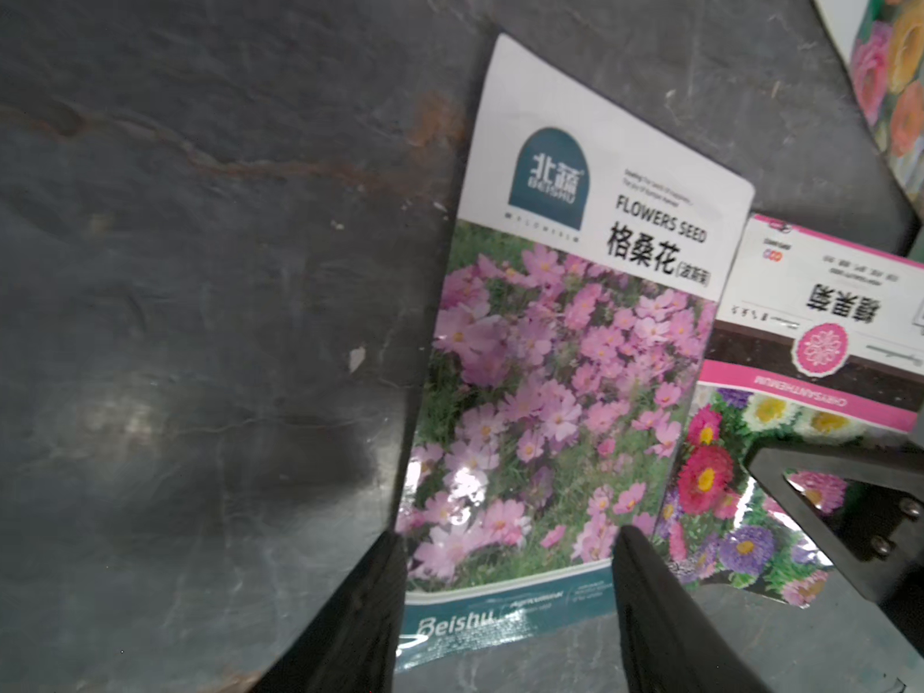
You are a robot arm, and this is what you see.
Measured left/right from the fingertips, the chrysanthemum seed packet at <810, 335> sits 0.129 m right.
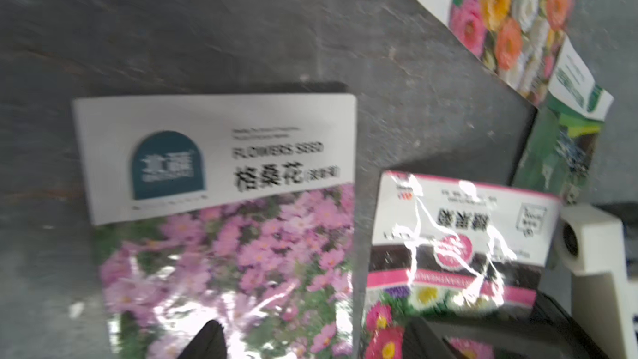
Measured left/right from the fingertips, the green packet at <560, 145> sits 0.229 m right.
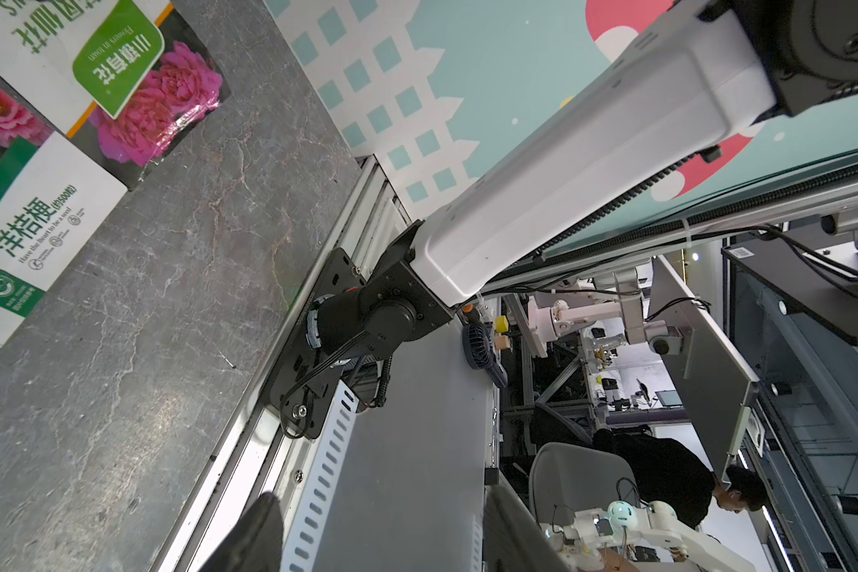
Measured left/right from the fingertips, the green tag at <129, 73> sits 0.179 m left.
